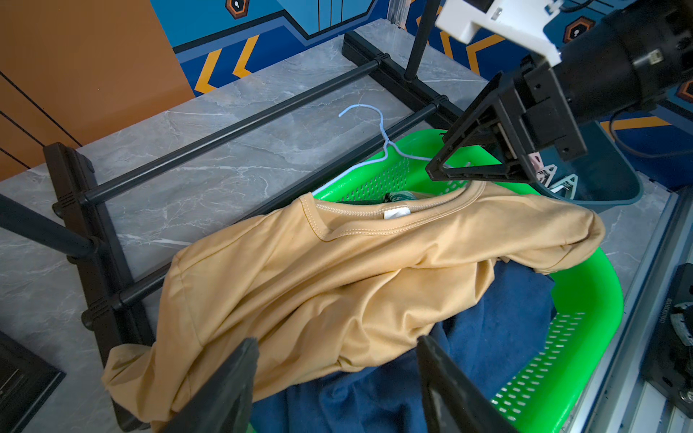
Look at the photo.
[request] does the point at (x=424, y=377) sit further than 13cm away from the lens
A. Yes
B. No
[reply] B.
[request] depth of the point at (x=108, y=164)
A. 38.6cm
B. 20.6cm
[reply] A.
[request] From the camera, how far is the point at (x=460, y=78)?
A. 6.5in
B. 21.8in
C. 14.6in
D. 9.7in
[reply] B.
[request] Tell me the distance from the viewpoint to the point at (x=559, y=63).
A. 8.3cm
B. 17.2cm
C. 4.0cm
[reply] B.
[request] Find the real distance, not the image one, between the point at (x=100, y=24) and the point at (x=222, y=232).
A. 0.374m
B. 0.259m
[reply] A.
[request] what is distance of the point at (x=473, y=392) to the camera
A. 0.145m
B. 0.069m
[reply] B.
